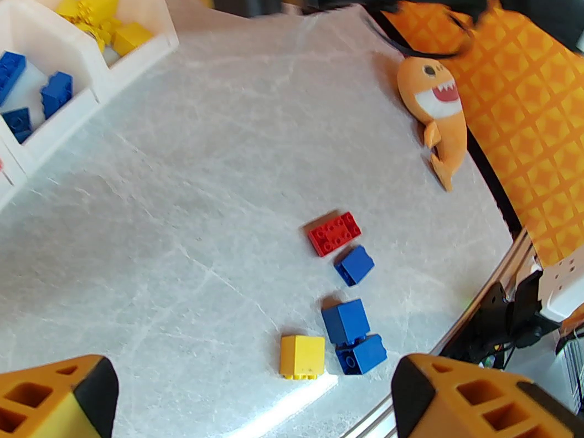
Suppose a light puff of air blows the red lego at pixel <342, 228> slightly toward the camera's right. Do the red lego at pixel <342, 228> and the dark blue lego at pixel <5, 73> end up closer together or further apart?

Further apart.

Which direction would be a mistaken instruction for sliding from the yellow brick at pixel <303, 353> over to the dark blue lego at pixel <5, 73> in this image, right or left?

Right.

